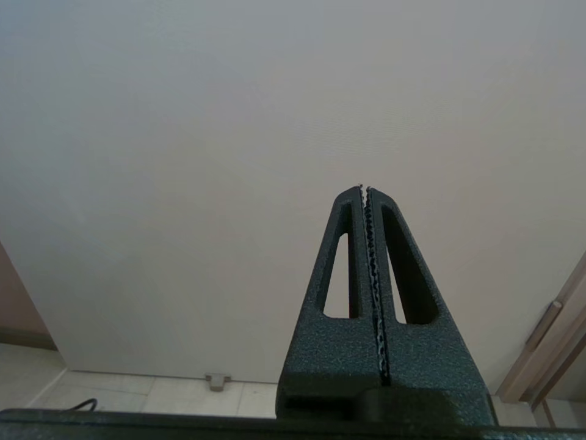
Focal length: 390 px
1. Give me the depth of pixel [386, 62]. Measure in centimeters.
41.7 centimeters
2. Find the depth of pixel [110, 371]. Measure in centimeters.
88.4 centimeters
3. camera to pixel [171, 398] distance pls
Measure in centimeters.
83.2 centimeters
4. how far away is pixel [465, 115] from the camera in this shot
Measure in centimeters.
44.1 centimeters
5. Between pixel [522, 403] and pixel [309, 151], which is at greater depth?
pixel [522, 403]
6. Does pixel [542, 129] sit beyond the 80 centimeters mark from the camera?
nope
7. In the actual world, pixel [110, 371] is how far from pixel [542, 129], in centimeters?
92.7 centimeters
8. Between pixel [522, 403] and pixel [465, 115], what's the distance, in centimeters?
70.4 centimeters
